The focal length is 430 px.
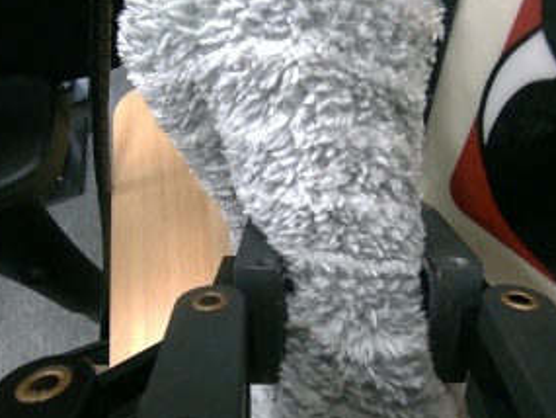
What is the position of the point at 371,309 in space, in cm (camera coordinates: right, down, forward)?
(1.8, 1.9, 7.8)

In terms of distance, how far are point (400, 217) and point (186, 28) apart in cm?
5.5

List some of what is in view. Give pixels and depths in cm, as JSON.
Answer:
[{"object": "cloth", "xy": [322, 172], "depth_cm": 7.7}]

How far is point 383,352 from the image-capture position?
7.7 cm

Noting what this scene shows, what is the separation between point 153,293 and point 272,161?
0.236m

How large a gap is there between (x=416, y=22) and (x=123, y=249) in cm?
28.2

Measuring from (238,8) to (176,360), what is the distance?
2.41 inches

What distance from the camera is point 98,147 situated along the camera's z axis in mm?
305

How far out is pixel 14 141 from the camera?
240 millimetres

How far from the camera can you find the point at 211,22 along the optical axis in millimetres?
81

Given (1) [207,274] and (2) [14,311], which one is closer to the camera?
(1) [207,274]

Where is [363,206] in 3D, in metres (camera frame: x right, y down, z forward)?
(0.016, -0.001, 0.077)

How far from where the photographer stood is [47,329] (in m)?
1.116

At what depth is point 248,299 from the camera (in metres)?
0.078

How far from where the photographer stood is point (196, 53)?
8.4 centimetres

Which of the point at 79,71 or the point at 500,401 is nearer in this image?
the point at 500,401

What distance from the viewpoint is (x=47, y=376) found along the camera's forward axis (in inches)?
2.35

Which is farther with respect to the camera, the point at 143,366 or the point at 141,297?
the point at 141,297
